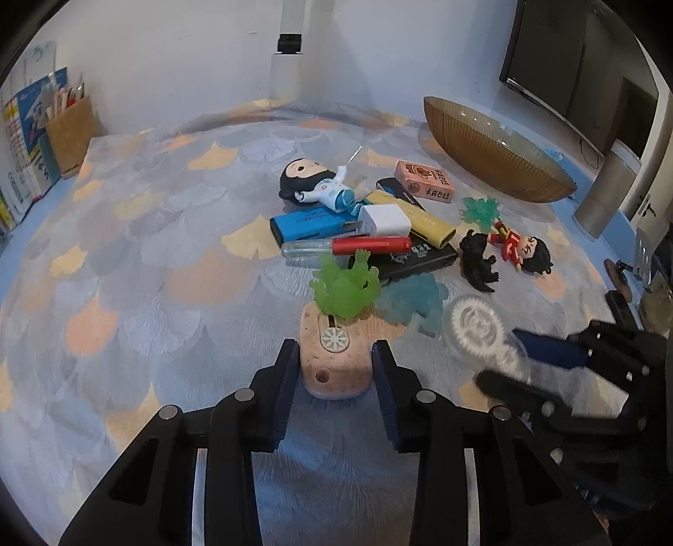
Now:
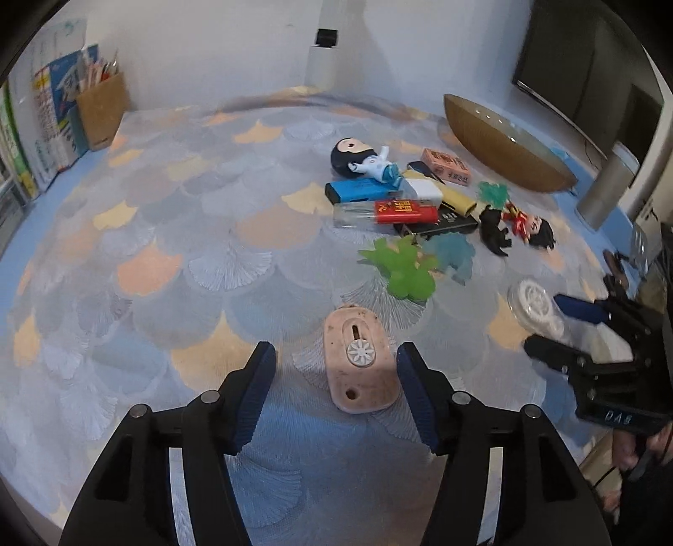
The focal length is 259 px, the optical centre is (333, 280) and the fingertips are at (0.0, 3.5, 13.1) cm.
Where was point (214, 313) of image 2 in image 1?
[143, 381]
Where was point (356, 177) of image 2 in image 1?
[308, 207]
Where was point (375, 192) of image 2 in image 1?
[329, 225]
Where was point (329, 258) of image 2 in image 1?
[261, 317]
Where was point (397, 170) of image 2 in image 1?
[353, 196]
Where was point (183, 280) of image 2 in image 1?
[118, 342]
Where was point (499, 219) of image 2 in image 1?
[485, 244]
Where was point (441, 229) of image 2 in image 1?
[407, 268]
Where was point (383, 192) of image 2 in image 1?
[338, 224]
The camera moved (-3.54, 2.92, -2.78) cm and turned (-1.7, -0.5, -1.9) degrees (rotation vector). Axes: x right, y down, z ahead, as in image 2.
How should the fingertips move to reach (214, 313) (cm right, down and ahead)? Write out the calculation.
In image 1: (143, 381)
Lens distortion: too large to triangulate
Depth ≈ 13.1 cm
Right of the camera ≈ -6.5 cm
Down from the camera ≈ 1.8 cm
From the fingertips = (right, down, depth) - fingertips = (-6.5, 1.8, 13.1) - (0.0, 3.5, 13.1) = (-6.5, -1.7, 0.0) cm
Between the fingers? no
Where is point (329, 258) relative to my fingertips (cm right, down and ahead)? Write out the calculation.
In image 1: (261, 317)
Lens distortion: small
Corrected for the turn = (261, 317) rotated by (1.7, 0.5, 1.9) degrees = (263, 307)
Disparity in x = 263 - 329 = -66 px
Pixels from centre = 263 - 333 = -70 px
Depth = (focal length × move right - pixels from centre × move ahead) / disparity = (259 × (-3.54) - (-70) × (-2.78)) / (-66) = (-916.86 - 194.6) / (-66) = -1111.46 / (-66) = 16.8 cm
Right of the camera = (x - centre x) × depth / focal length = (329 - 333) × 16.8 / 259 = -0.3 cm
Down from the camera = (y - centre y) × depth / focal length = (258 - 280) × 16.8 / 259 = -1.4 cm
From the fingertips = (right, down, depth) - fingertips = (-0.3, -1.4, 16.8) - (0.0, 3.5, 13.1) = (-0.3, -4.9, 3.7) cm
Between the fingers? no
